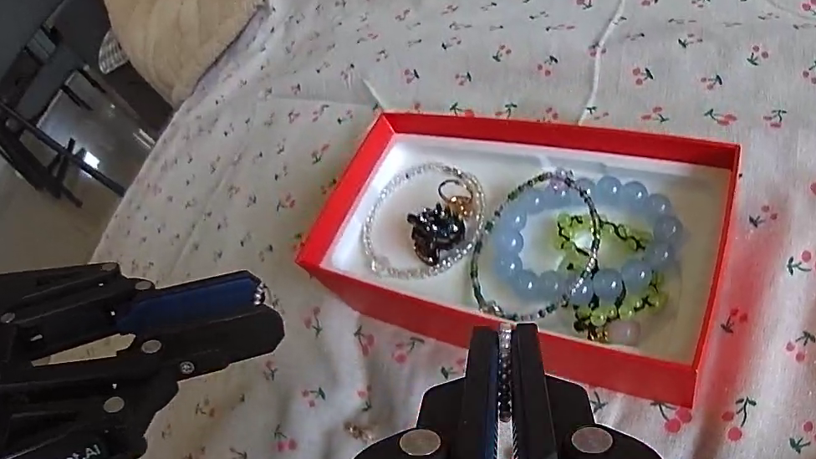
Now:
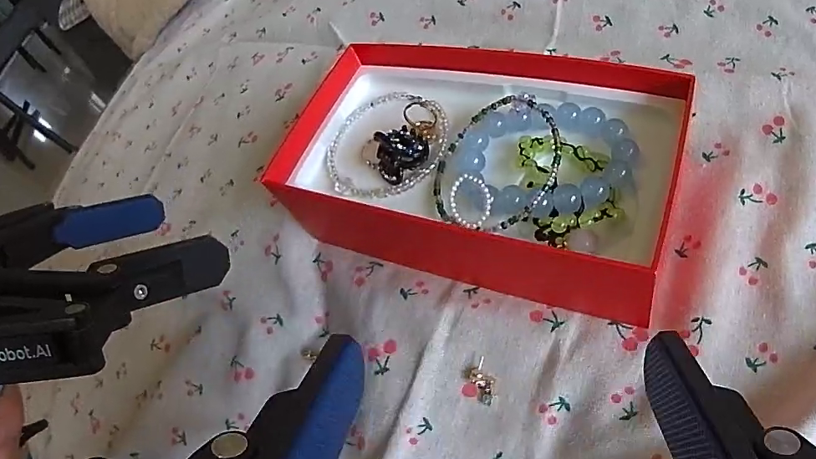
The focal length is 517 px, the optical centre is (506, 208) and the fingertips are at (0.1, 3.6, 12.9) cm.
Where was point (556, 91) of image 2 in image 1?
[595, 163]
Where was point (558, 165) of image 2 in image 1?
[597, 248]
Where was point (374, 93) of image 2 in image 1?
[409, 163]
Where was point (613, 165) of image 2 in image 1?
[655, 245]
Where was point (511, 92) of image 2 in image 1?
[548, 166]
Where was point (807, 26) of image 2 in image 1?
out of view
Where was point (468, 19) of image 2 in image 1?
[504, 75]
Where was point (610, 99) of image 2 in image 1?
[651, 170]
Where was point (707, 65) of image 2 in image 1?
[753, 119]
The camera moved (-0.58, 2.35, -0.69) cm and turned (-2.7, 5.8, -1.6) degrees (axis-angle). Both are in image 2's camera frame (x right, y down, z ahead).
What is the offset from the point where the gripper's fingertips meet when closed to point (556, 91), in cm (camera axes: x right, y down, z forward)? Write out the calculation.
Same point in image 1: (595, 163)
Lens distortion: small
Without the rotation = (595, 163) rotated by (2.7, -5.8, 1.6) degrees = (544, 141)
Parallax in y = 141 - 91 = 50 px
Pixels from centre = 141 - 208 = -67 px
Depth = (focal length * move down - pixels from centre * move ahead) / parallax = (517 * 2.35 - (-67) * (-0.69)) / 50 = (1214.95 - 46.23) / 50 = 1168.72 / 50 = 23.4 cm
Right of the camera ≈ 2.3 cm
Down from the camera ≈ -5.4 cm
Offset = (right, down, depth) - fingertips = (2.3, -5.4, 23.4) - (0.1, 3.6, 12.9) = (2.2, -9.0, 10.5) cm
Between the fingers? no
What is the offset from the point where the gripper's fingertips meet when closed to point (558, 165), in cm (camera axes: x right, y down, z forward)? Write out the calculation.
Same point in image 1: (597, 248)
Lens distortion: small
Without the rotation = (597, 248) rotated by (2.7, -5.8, 1.6) degrees = (543, 225)
Parallax in y = 225 - 165 = 60 px
Pixels from centre = 225 - 208 = 17 px
Depth = (focal length * move down - pixels from centre * move ahead) / parallax = (517 * 2.35 - 17 * (-0.69)) / 60 = (1214.95 - (-11.73)) / 60 = 1226.68 / 60 = 20.4 cm
Right of the camera = (x - centre x) * depth / focal length = (558 - 506) * 20.4 / 517 = 2.1 cm
Down from the camera = (y - centre y) * depth / focal length = (165 - 208) * 20.4 / 517 = -1.7 cm
Offset = (right, down, depth) - fingertips = (2.1, -1.7, 20.4) - (0.1, 3.6, 12.9) = (2.0, -5.3, 7.5) cm
Between the fingers? no
